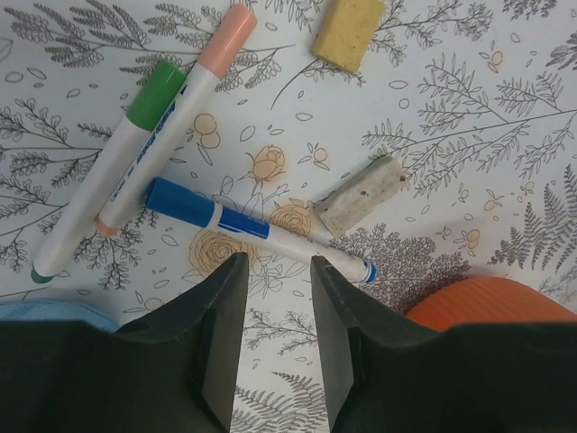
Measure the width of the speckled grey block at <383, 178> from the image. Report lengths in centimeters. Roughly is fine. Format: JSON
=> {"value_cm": 2}
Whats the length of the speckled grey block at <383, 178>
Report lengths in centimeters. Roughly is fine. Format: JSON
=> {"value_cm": 5}
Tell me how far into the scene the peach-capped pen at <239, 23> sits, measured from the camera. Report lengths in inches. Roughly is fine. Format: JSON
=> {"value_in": 6}
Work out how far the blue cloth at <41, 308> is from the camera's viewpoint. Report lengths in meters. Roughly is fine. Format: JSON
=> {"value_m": 0.17}
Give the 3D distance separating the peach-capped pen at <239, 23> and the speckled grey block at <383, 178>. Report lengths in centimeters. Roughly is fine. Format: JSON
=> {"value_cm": 11}
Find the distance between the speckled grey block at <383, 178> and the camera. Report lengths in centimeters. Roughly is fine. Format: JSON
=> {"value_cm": 20}
